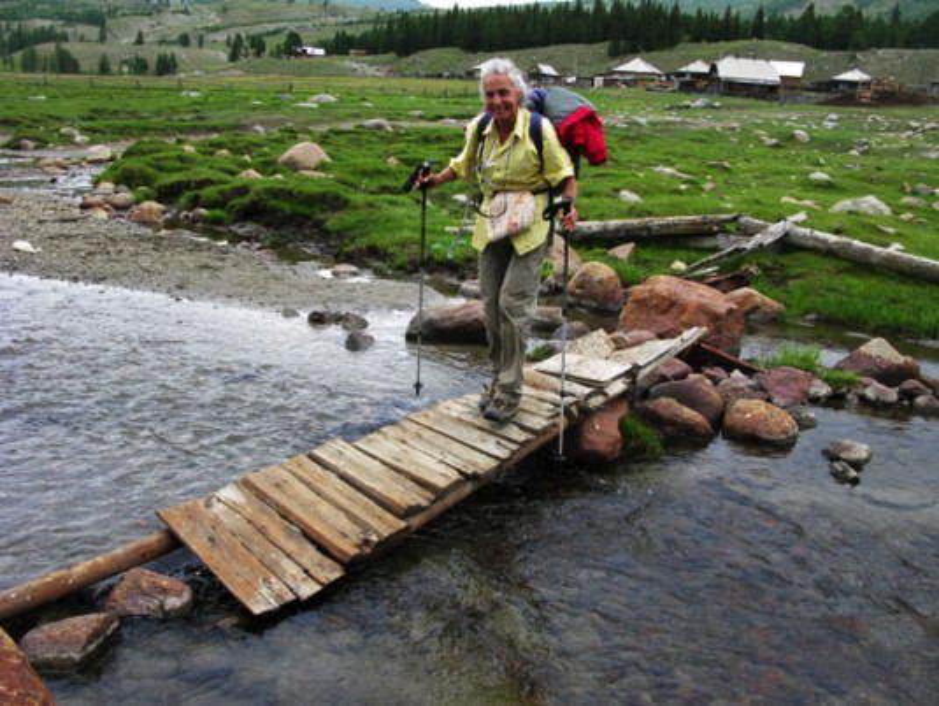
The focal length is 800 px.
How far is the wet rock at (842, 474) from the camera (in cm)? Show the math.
Edges: (829, 463), (859, 482)
Actual size ≈ 43.2 cm
Size in the image = √((859 − 829)² + (482 − 463)²) = 36 px
Depth = focal length × actual size ÷ size in the image = 800 × 43.2 ÷ 36 = 960.0 cm
